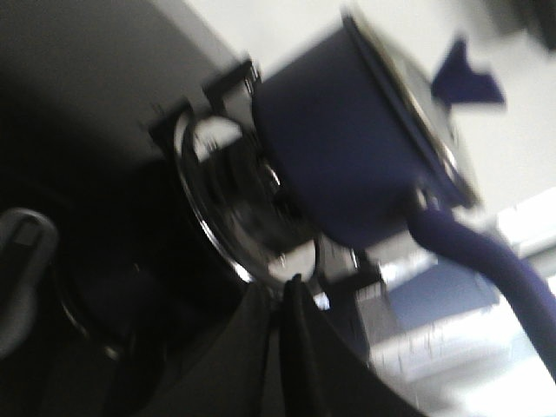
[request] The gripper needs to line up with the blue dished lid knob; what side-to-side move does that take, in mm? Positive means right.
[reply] +119
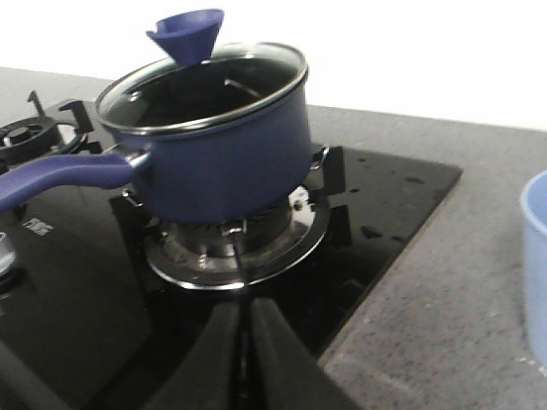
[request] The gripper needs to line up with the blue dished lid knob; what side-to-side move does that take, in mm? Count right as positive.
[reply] -39
